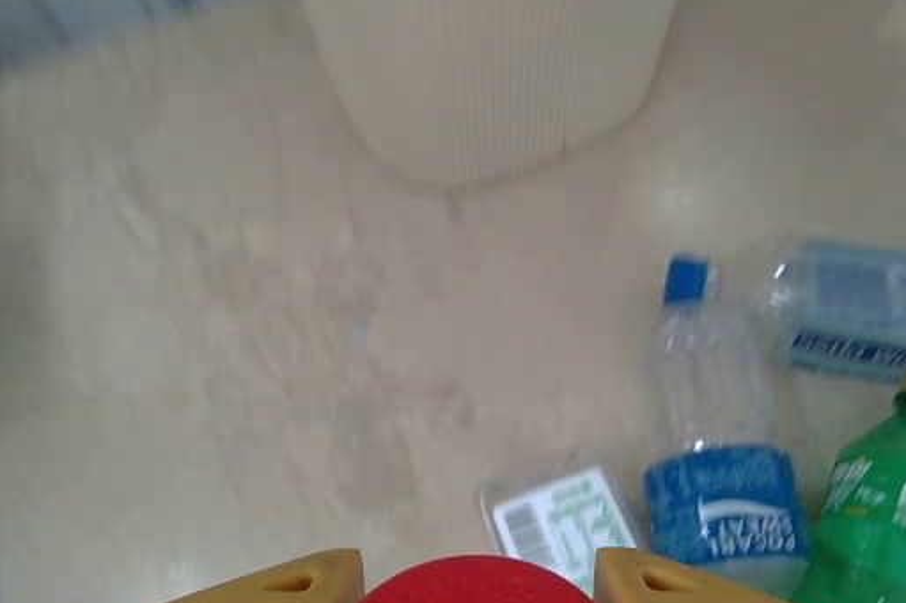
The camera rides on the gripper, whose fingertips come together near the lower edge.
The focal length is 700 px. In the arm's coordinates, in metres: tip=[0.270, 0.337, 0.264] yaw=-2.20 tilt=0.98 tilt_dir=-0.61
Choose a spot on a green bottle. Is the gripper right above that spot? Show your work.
Green bottle: pixel (898, 522)
Spot straight below the gripper: (481, 582)
Error right in the image: about 0.162 m
Error up in the image: about 0.053 m
Image right, in the arm's axes = (cos(yaw), sin(yaw)) = (cos(-2.20), sin(-2.20)) = (-0.589, -0.808)
Image up, in the arm's axes = (-sin(yaw), cos(yaw)) = (0.808, -0.589)
Move = error right * image right + error up * image up = 0.162 * (-0.589, -0.808) + 0.053 * (0.808, -0.589) = (-0.053, -0.162) m
Goal = tip + move = (0.270, 0.337) + (-0.053, -0.162) = (0.217, 0.175) m
Length of the move = sqrt((-0.053)^2 + (-0.162)^2) = 0.170 m
Lined up (within 0.02 m)? 0.170 >= 0.02, so no
